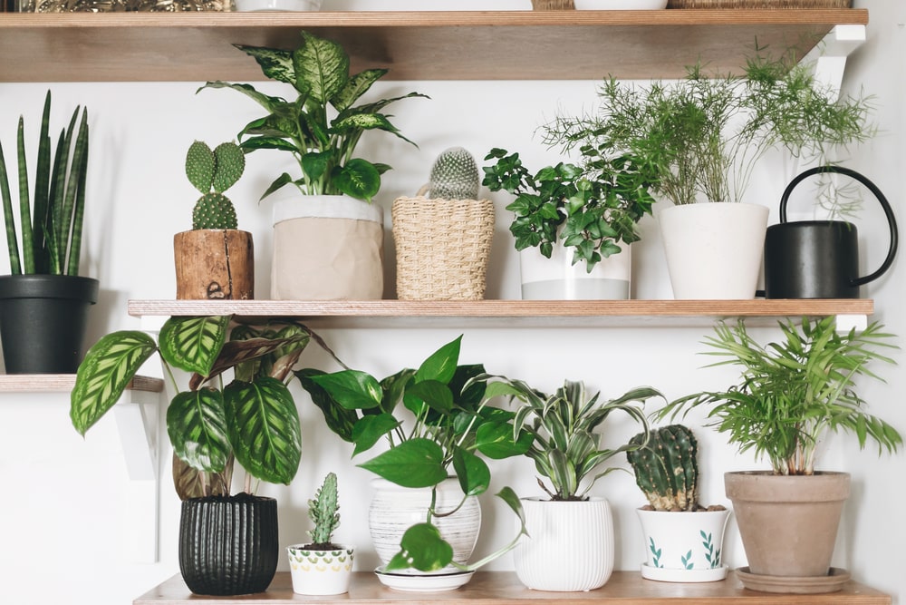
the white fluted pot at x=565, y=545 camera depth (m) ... 1.68
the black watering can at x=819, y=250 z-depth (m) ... 1.70
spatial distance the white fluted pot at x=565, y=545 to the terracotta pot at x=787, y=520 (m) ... 0.27
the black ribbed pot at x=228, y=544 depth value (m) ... 1.66
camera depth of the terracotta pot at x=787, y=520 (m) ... 1.66
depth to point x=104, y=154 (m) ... 1.91
